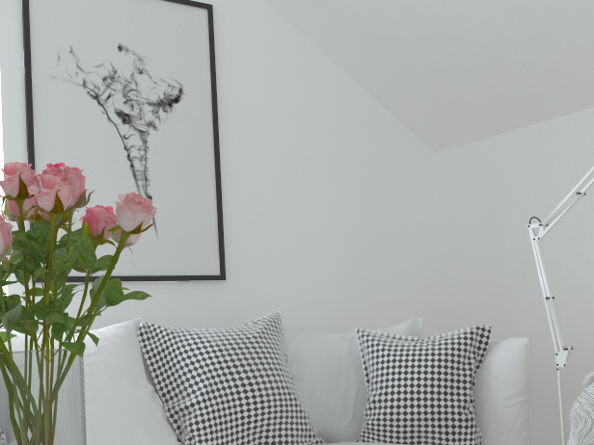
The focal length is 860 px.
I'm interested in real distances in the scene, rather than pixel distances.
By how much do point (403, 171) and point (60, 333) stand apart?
275 centimetres

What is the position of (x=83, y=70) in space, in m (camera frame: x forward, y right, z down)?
(3.07, -0.74, -0.53)

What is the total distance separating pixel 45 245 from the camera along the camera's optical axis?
1289mm

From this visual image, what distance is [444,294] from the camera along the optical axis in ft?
12.8

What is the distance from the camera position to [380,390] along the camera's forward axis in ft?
8.90

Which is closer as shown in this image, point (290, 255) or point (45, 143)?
point (45, 143)

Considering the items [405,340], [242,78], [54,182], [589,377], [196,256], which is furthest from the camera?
[242,78]

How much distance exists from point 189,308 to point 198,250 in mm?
219

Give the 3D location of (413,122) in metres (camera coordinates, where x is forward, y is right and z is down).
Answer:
(3.86, 0.52, -0.45)

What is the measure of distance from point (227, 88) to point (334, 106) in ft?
1.70

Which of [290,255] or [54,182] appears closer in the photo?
[54,182]

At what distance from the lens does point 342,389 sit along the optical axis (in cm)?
285

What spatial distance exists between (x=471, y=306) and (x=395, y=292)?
346mm

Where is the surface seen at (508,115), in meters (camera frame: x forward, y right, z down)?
(3.52, 0.87, -0.44)

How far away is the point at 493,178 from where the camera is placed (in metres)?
3.68

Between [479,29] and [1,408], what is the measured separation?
2.42m

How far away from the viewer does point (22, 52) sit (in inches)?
117

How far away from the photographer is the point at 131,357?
8.36 ft

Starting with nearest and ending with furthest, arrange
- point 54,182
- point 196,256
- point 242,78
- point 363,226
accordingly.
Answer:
point 54,182 → point 196,256 → point 242,78 → point 363,226

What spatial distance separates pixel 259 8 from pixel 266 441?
5.94ft

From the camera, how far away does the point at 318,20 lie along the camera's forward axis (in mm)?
3521

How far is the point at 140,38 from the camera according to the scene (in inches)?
127

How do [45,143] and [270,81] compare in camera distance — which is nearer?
[45,143]
